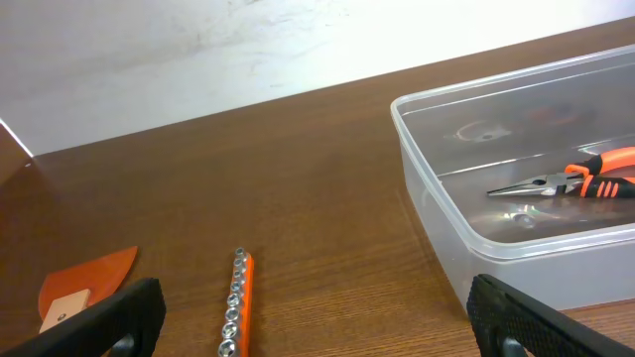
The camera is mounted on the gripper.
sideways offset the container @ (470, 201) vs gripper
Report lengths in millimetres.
150 millimetres right
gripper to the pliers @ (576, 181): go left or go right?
right
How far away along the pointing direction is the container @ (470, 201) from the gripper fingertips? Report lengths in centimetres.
20.5 centimetres
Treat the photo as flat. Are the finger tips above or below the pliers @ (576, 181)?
below
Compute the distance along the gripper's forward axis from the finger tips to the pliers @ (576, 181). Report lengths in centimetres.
19.0 centimetres
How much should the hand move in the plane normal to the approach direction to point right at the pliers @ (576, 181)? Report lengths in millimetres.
236 millimetres right, 58 millimetres down
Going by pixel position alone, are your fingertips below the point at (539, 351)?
no
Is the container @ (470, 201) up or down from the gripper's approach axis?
down
